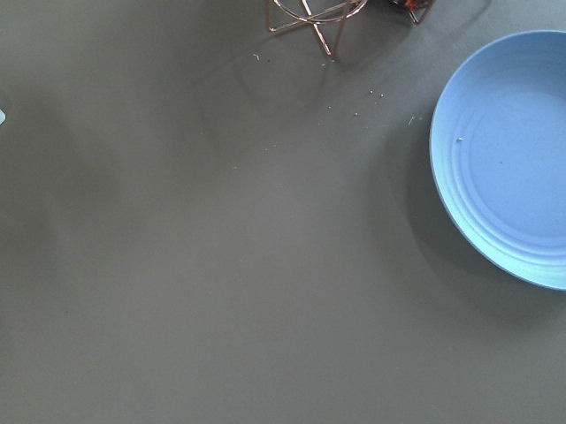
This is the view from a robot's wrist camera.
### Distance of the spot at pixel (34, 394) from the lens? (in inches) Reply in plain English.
It's 13.0 inches away.

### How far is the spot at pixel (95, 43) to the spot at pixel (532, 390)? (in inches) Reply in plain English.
19.2 inches or so.

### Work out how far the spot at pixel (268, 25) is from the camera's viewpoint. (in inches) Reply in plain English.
About 15.0 inches from the camera.

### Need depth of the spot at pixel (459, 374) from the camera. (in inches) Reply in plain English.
About 13.5 inches from the camera.

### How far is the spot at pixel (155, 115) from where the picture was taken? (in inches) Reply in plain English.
The camera is 14.4 inches from the spot at pixel (155, 115).

